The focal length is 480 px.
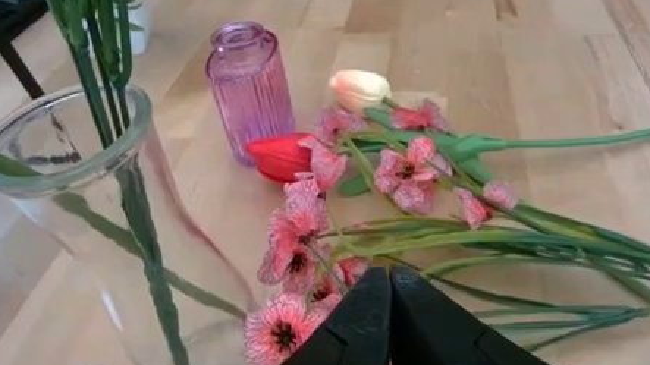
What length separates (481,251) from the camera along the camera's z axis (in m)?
0.234

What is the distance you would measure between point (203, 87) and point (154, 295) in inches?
11.53

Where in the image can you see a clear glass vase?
(99, 217)

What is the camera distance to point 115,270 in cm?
14.5

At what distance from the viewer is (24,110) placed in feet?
0.458

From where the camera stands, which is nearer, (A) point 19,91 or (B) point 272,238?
(B) point 272,238

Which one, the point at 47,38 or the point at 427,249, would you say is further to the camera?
the point at 47,38

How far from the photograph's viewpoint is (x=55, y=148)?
140mm

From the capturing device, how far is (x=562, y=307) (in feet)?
0.702

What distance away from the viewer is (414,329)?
0.076 meters

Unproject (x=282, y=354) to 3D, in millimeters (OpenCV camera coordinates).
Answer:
(-17, 69, 188)

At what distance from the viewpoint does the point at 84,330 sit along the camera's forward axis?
0.821ft

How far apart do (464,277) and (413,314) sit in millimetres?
176

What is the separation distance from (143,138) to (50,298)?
19.6cm

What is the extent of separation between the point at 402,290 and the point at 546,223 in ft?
0.562

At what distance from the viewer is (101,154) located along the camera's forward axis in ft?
0.387

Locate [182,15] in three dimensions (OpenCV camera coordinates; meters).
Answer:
(-0.159, -0.186, 0.542)

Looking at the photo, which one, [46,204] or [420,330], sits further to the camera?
[46,204]
